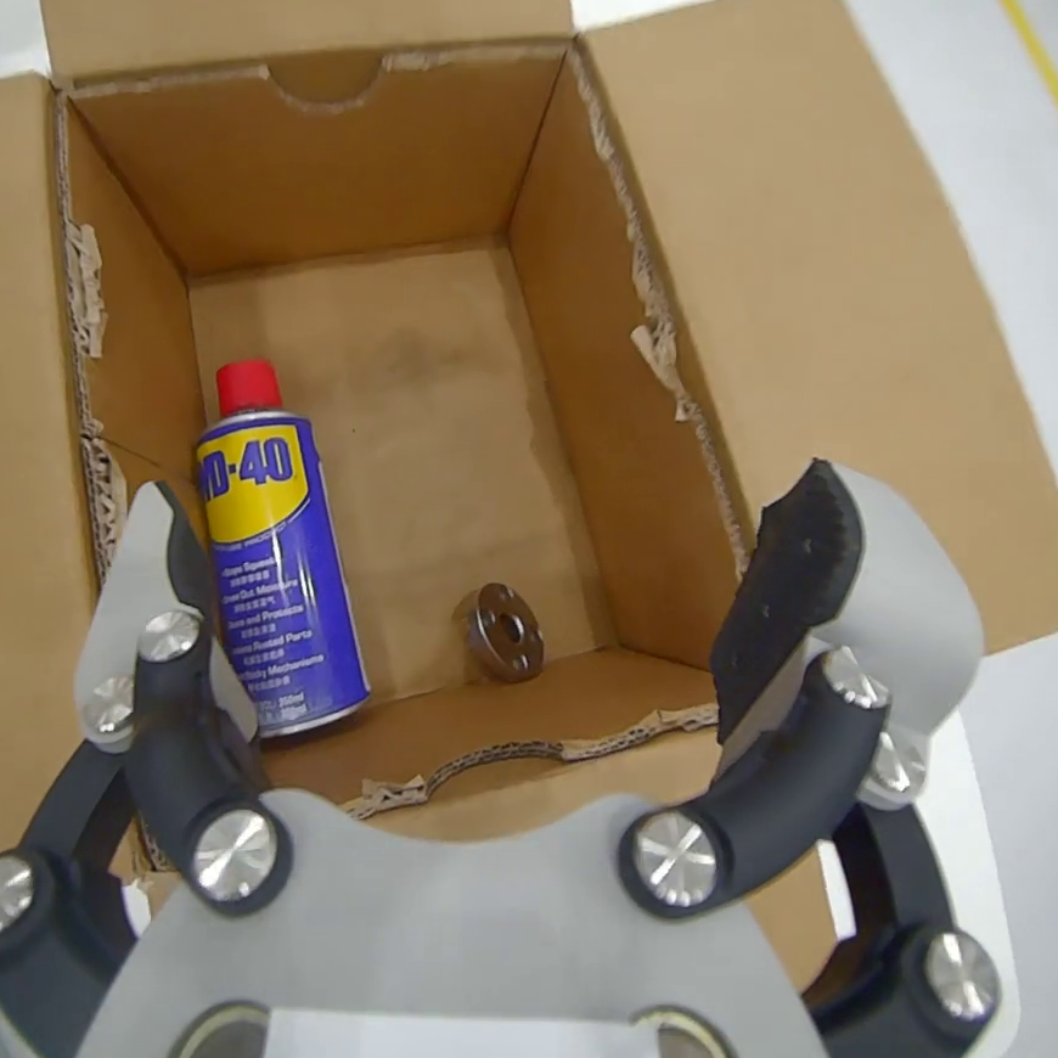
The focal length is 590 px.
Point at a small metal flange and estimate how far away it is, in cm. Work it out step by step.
Location: (502, 632)
Opposite edges: (467, 644), (538, 622)
Apparent size = sqrt((538 - 467)^2 + (644 - 622)^2) = 74 px
Actual size: about 4.3 cm
Distance = focal length * actual size / apparent size = 590 * 4.3 / 74 = 34.3 cm
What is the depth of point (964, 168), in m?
1.293
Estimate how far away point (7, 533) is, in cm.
18.3
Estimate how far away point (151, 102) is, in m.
0.233
